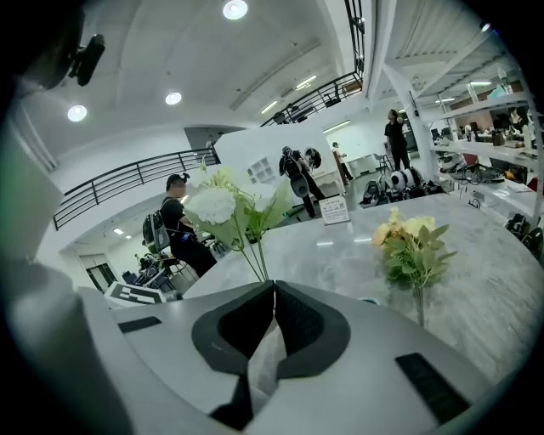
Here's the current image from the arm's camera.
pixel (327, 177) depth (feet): 9.7
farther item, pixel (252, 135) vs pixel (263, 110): pixel (263, 110)
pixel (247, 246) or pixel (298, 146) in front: pixel (247, 246)
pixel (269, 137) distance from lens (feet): 11.2
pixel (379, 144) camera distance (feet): 10.8
